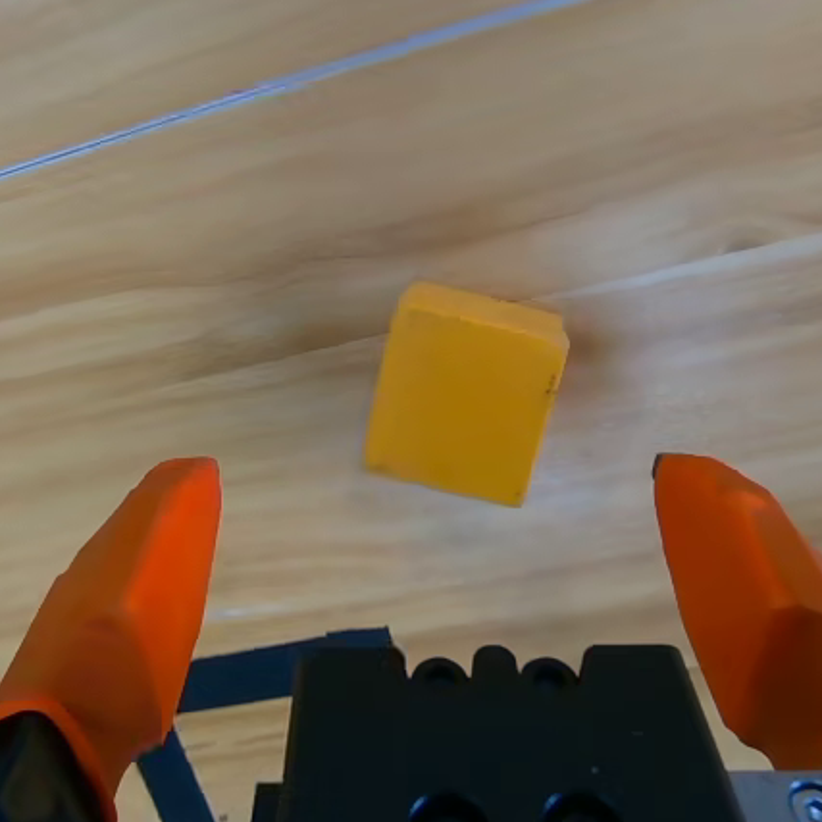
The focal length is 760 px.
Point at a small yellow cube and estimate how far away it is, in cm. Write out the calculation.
Location: (464, 393)
Edges: (380, 372), (550, 413)
Size in pixels = √((550 - 380)² + (413 - 372)²) = 175 px
Real size ≈ 3.8 cm
Distance from the camera = focal length · real size / size in pixels = 760 · 3.8 / 175 = 16.5 cm
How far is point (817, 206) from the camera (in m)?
0.181
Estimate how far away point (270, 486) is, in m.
0.221
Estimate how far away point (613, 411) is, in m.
0.203
